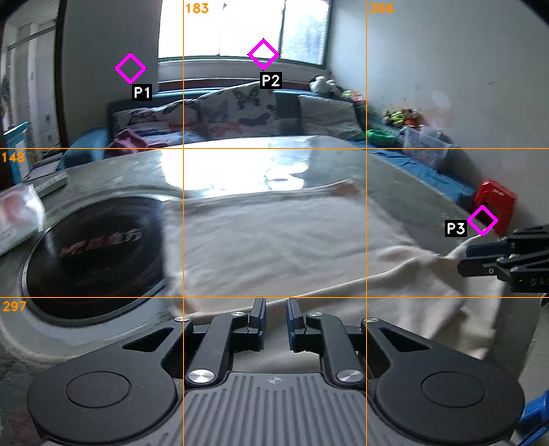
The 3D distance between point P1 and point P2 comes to 158.5 cm.
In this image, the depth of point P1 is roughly 129.0 cm.
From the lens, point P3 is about 135.8 cm away.
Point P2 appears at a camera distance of 228.0 cm.
